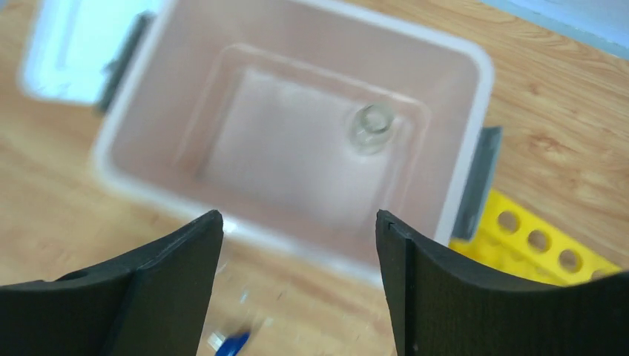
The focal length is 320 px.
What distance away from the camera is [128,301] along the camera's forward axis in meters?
0.071

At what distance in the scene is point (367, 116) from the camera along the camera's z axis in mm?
327

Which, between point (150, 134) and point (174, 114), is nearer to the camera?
point (150, 134)

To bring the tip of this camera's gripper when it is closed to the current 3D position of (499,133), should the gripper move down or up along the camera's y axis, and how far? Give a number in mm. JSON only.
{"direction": "up", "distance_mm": 56}

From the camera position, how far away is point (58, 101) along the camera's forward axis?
41.5 cm

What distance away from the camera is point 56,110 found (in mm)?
414

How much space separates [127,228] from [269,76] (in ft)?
0.851

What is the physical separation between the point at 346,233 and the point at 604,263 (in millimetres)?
245

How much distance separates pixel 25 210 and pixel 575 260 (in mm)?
616

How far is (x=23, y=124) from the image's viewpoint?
0.412 m

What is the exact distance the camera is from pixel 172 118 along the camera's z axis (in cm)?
32.5

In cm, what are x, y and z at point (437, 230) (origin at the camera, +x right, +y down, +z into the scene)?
(9.5, 4.1, 24.1)

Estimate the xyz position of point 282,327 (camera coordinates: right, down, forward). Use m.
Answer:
(-0.034, 0.176, 0.370)

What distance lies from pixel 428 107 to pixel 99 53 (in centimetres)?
42.7

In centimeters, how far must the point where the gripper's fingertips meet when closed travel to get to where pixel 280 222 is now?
23.5

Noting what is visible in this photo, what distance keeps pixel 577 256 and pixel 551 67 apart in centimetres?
25.4

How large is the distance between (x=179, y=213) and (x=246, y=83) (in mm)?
223

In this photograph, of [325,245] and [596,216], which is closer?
[325,245]

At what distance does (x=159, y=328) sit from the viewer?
3.36 inches

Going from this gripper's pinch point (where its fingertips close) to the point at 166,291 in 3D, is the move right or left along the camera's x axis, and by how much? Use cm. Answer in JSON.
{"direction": "left", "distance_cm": 3.5}

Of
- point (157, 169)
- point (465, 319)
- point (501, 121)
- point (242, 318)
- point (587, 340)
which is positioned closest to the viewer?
point (587, 340)

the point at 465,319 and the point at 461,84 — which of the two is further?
the point at 461,84

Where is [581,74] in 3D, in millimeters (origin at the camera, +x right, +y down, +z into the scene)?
(349, -131, 407)

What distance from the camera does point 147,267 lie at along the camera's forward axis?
0.081 m

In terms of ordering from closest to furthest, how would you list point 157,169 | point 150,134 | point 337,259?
point 337,259
point 150,134
point 157,169

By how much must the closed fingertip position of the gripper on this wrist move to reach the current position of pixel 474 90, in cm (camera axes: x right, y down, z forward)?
(14.0, -9.0, 11.2)

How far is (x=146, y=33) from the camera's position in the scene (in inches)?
10.66
